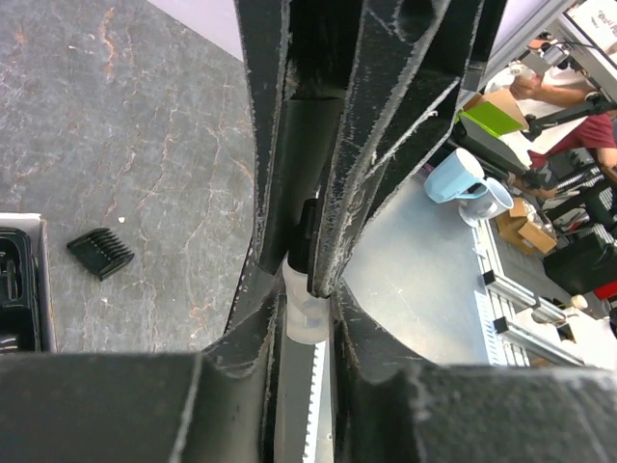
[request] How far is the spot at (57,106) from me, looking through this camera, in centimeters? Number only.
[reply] 45.6
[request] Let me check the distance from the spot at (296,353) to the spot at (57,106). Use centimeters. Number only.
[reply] 41.9
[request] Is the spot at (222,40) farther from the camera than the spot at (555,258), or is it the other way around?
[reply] spot at (555,258)
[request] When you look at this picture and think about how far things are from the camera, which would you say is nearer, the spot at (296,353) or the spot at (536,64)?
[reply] spot at (296,353)
